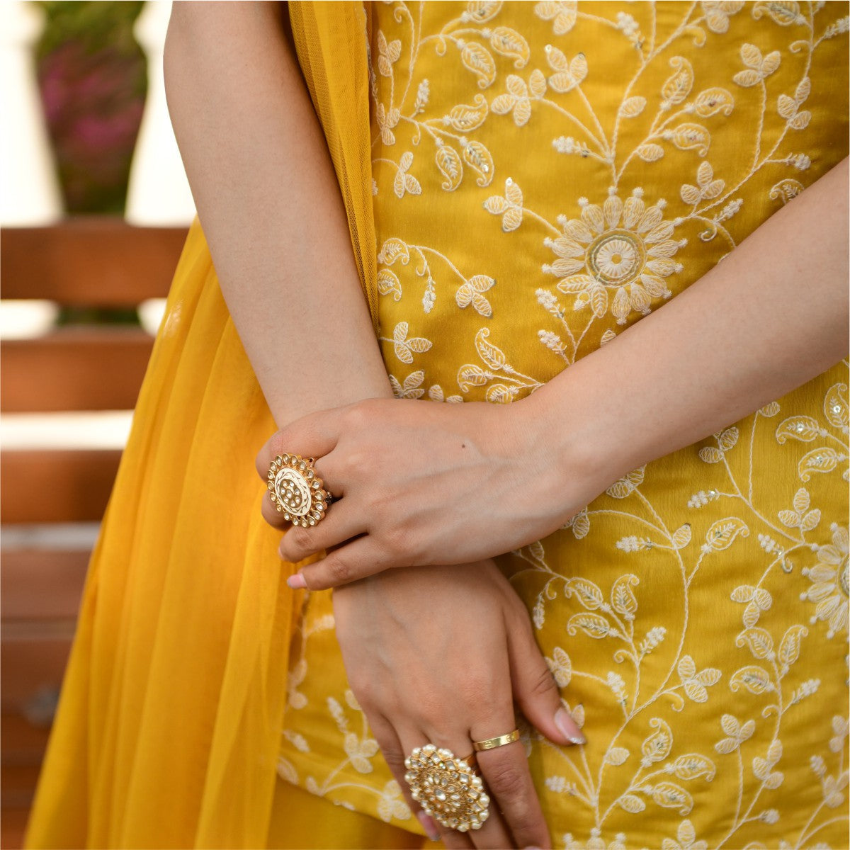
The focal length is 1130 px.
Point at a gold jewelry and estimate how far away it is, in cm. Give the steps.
Pixel: (447, 788)
Opposite edges: (412, 752), (482, 824)
Size in the image = sqrt((482 - 412)^2 + (824 - 752)^2) = 100 px
True size ≈ 3.7 cm
Distance from the camera = focal length * true size / size in the image = 1130 * 3.7 / 100 = 41.8 cm
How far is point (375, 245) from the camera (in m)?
0.434
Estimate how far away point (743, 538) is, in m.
0.420
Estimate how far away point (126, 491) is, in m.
0.507
